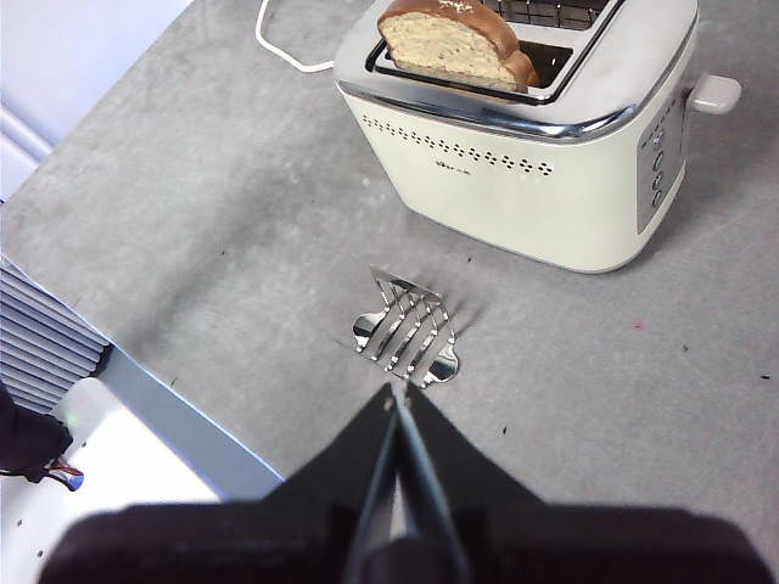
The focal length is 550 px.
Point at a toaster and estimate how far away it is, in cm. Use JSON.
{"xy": [536, 147], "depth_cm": 33.9}
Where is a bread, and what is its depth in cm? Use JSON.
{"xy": [454, 41], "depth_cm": 35.1}
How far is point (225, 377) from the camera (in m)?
0.547
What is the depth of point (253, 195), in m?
0.664
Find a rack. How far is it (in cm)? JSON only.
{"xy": [408, 326], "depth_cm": 50.3}
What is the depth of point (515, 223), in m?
0.434
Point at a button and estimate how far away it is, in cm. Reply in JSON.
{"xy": [717, 93], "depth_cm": 34.9}
